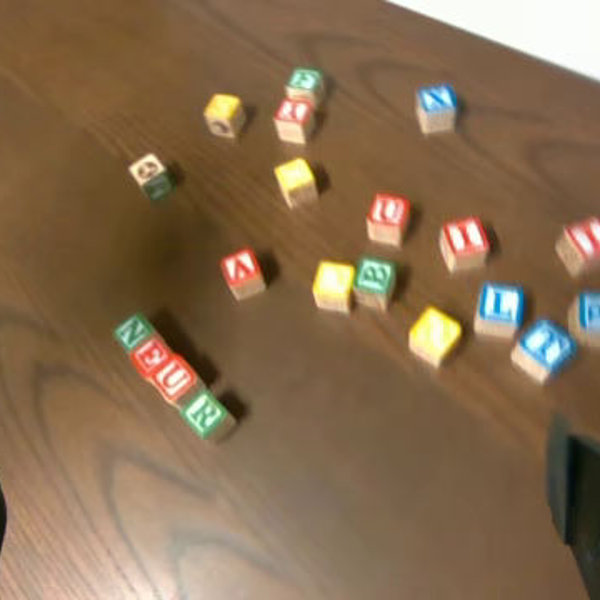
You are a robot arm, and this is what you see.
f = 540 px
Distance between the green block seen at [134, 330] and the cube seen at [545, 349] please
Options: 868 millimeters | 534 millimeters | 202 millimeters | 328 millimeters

328 millimeters

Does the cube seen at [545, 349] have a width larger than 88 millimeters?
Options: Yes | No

No

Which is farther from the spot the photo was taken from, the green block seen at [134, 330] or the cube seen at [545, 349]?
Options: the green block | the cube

the green block

